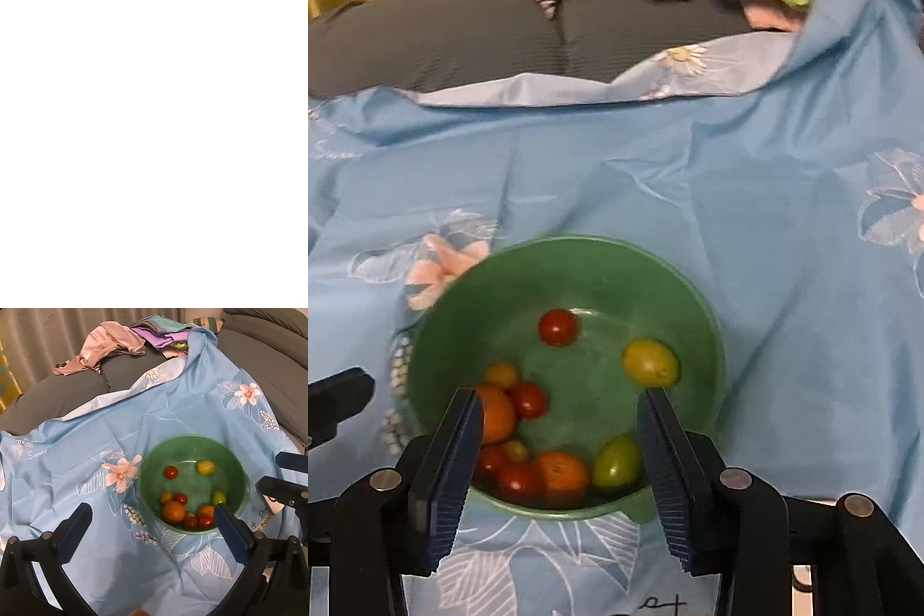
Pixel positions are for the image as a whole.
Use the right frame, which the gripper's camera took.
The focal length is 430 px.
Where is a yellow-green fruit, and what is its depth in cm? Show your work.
Location: (649, 361)
Opposite edges: (622, 364), (679, 361)
Size in the image = sqrt((679 - 622)**2 + (364 - 361)**2) = 57 px
Physical size ~ 4.3 cm
Distance = focal length * physical size / size in the image = 430 * 4.3 / 57 = 32.4 cm
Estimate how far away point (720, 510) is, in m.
0.071
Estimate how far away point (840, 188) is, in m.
0.441
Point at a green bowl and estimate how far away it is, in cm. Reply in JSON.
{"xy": [565, 243], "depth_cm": 32.7}
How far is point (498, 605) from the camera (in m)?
0.228
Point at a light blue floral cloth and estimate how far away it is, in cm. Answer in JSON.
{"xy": [775, 228], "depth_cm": 42.8}
